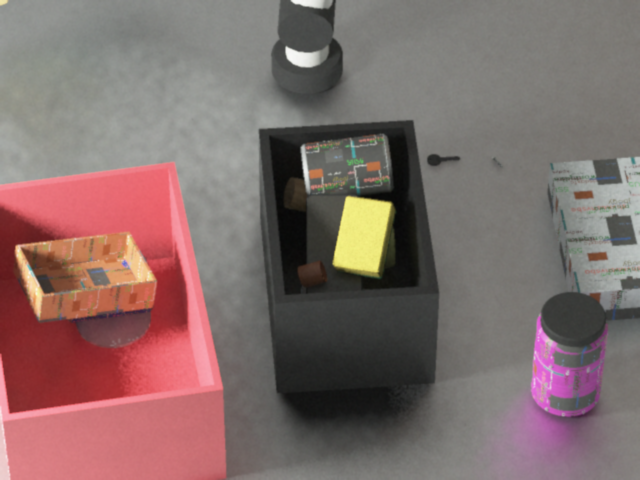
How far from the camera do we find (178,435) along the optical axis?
329.2 centimetres

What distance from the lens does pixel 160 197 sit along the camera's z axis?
11.573ft

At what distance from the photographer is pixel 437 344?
3515 mm

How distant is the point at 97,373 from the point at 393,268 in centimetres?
41.7

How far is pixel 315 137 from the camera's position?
354.1 centimetres

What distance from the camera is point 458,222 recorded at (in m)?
3.660

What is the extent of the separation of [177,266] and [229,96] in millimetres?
350

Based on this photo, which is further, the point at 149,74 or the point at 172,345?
the point at 149,74

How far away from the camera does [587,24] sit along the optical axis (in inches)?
154.42

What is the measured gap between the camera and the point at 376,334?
3.393m

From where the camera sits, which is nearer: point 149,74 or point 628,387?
point 628,387

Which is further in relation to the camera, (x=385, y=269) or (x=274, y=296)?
(x=385, y=269)

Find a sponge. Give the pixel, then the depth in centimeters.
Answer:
[364, 237], 343.3 centimeters

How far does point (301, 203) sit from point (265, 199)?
10.7 centimetres

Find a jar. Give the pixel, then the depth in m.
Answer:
(569, 354), 3.342 m

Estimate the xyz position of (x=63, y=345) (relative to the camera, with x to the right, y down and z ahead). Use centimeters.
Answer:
(-32.6, 13.4, 351.0)

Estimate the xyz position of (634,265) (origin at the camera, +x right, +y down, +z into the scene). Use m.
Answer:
(0.402, 0.033, 3.528)

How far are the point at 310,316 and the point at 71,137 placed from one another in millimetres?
574

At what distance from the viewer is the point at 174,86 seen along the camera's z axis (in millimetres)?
3836
